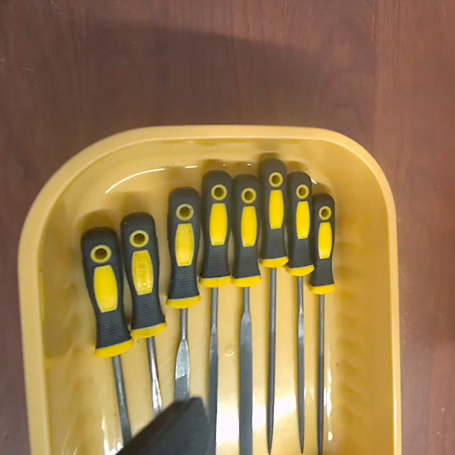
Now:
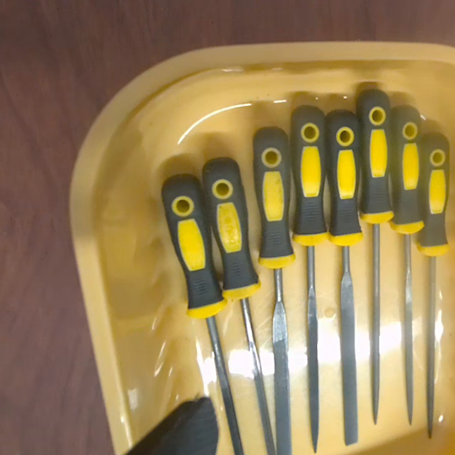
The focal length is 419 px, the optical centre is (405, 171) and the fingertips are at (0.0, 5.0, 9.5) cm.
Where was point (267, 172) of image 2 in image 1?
[180, 224]
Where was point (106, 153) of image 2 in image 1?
[53, 207]
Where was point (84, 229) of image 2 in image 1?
[30, 272]
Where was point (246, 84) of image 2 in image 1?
[164, 153]
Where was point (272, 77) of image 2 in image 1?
[187, 147]
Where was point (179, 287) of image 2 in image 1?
[88, 328]
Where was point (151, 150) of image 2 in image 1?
[74, 206]
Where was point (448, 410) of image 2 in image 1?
[336, 435]
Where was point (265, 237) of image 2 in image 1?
[174, 280]
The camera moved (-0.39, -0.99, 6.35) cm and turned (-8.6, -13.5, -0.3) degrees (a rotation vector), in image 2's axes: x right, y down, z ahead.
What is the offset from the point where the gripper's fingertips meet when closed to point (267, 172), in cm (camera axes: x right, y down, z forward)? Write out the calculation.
Match in image 1: (180, 224)
Lens distortion: small
With the camera's turn undone = (180, 224) rotated by (8.6, 13.5, 0.3) degrees = (296, 158)
Parallax in x = 296 − 267 = 29 px
Pixels from centre = 296 − 405 = -109 px
Depth = (focal length × move right − pixels from centre × move ahead) ÷ parallax = (419 × (-0.39) − (-109) × 6.35) ÷ 29 = (-163.41 − (-692.15)) ÷ 29 = 528.74 ÷ 29 = 18.2 cm
Right of the camera = (x − centre x) × depth ÷ focal length = (267 − 405) × 18.2 ÷ 419 = -6.0 cm
Down from the camera = (y − centre y) × depth ÷ focal length = (172 − 171) × 18.2 ÷ 419 = 0.0 cm
From the fingertips = (right, down, depth) − fingertips = (-6.0, 0.0, 18.2) − (0.0, 5.0, 9.5) = (-6.0, -5.0, 8.7) cm
Between the fingers? no
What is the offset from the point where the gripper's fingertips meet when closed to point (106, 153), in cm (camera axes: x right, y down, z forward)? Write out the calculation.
Match in image 1: (53, 207)
Lens distortion: small
With the camera's turn undone = (53, 207) rotated by (8.6, 13.5, 0.3) degrees = (196, 142)
Parallax in x = 196 − 106 = 90 px
Pixels from centre = 196 − 405 = -209 px
Depth = (focal length × move right − pixels from centre × move ahead) ÷ parallax = (419 × (-0.39) − (-209) × 6.35) ÷ 90 = (-163.41 − (-1327.15)) ÷ 90 = 1163.74 ÷ 90 = 12.9 cm
Right of the camera = (x − centre x) × depth ÷ focal length = (106 − 405) × 12.9 ÷ 419 = -9.2 cm
Down from the camera = (y − centre y) × depth ÷ focal length = (153 − 171) × 12.9 ÷ 419 = -0.6 cm
From the fingertips = (right, down, depth) − fingertips = (-9.2, -0.6, 12.9) − (0.0, 5.0, 9.5) = (-9.2, -5.6, 3.4) cm
Between the fingers? no
